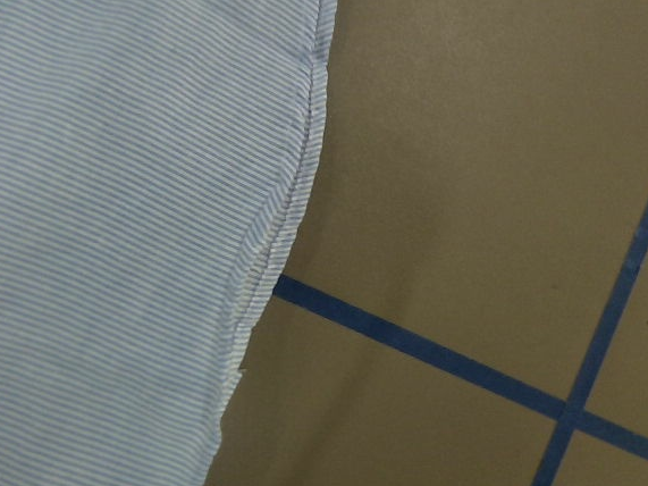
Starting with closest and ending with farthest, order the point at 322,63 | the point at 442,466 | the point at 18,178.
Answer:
the point at 18,178 < the point at 322,63 < the point at 442,466

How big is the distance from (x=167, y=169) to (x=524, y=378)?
18.3 cm

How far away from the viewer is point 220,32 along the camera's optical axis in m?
0.20

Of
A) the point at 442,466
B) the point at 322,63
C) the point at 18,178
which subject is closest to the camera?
the point at 18,178

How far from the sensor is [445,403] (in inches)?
9.33

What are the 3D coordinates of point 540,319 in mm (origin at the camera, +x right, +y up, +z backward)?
(100, -35, -246)

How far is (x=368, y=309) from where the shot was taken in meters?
0.23

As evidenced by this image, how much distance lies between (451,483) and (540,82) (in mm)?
187

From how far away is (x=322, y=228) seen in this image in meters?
0.22

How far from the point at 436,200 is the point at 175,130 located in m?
0.12

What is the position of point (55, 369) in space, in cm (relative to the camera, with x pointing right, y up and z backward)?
(-9.8, -4.6, -19.0)

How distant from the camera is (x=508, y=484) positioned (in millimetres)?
245

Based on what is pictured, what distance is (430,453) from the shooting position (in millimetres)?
236

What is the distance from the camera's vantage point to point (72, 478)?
19.2 cm

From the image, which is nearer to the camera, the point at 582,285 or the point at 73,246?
the point at 73,246

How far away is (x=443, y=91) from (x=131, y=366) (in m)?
0.17

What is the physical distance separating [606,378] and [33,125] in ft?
0.89

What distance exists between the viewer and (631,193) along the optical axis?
255 millimetres

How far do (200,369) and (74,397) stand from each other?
46 mm

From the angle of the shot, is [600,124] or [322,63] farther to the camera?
[600,124]

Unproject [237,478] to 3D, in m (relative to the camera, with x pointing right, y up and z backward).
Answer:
(-0.036, -0.097, -0.218)

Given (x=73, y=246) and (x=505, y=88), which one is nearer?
(x=73, y=246)

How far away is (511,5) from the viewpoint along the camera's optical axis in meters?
0.24
